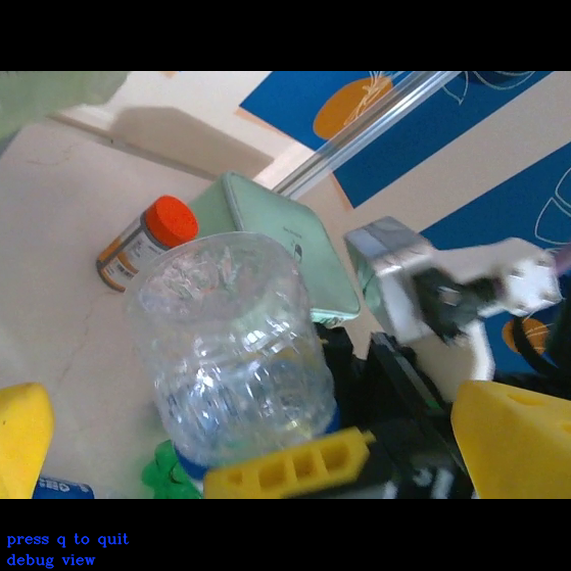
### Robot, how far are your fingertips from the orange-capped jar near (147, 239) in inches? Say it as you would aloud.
Twelve inches.

